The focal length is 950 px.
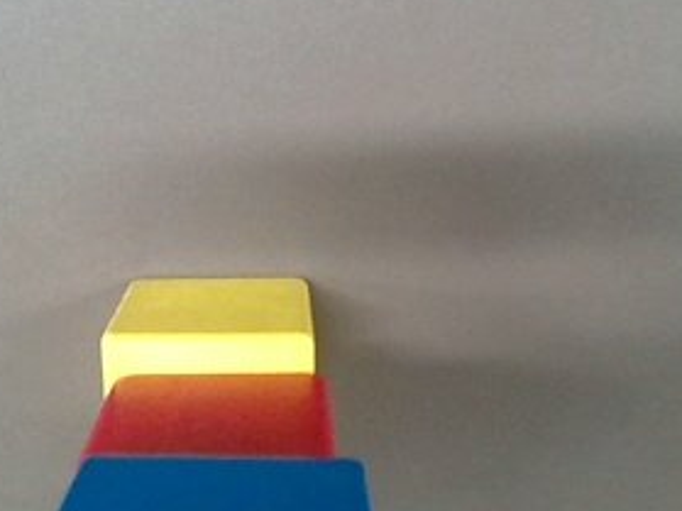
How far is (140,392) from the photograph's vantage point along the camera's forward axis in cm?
20.7

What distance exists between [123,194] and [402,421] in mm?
104

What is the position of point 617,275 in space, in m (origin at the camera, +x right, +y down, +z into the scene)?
(0.077, 0.005, 0.271)

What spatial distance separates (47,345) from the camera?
0.266 metres

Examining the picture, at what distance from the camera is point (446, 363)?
0.902ft

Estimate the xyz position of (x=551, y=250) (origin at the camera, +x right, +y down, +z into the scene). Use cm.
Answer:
(5.8, -0.1, 26.8)

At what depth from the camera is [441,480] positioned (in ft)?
0.934

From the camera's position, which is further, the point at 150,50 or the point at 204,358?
the point at 150,50

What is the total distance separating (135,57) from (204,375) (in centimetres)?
8.9

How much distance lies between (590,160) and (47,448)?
175mm

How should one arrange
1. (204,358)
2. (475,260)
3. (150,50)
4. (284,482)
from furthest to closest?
(475,260), (150,50), (204,358), (284,482)

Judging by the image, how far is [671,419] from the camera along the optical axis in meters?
0.284

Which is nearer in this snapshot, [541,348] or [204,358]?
[204,358]

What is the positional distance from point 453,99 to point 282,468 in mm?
128

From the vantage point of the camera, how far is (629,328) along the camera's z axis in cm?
27.6

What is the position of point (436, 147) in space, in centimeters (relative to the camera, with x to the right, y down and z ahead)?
(2.5, -2.9, 25.8)

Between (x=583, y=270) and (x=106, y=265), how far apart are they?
0.133 meters

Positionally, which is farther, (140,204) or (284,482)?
(140,204)

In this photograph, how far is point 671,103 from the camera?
25.9cm

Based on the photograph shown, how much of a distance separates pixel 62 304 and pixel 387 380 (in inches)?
3.75

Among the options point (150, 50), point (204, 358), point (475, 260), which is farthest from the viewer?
point (475, 260)

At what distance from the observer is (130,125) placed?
0.251 meters

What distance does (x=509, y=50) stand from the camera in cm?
25.3
